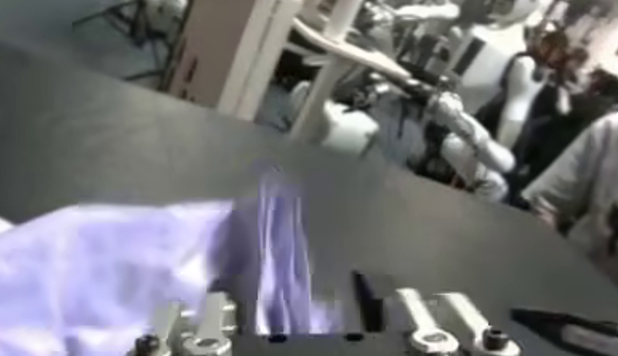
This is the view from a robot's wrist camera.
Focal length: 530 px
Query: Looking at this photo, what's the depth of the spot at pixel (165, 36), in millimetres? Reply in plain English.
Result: Seen from the camera, the spot at pixel (165, 36) lies at a depth of 3575 millimetres.
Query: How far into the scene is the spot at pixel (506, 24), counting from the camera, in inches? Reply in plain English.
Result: Relative to the camera, the spot at pixel (506, 24) sits at a depth of 79.9 inches.
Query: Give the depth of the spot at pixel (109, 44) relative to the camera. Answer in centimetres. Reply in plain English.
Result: Relative to the camera, the spot at pixel (109, 44) sits at a depth of 304.7 centimetres.
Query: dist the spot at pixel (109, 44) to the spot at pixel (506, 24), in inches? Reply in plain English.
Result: As the crow flies, the spot at pixel (109, 44) to the spot at pixel (506, 24) is 86.9 inches.
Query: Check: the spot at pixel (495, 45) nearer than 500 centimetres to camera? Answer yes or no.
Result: yes
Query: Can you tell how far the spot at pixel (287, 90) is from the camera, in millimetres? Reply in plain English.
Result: The estimated depth of the spot at pixel (287, 90) from the camera is 3717 millimetres.
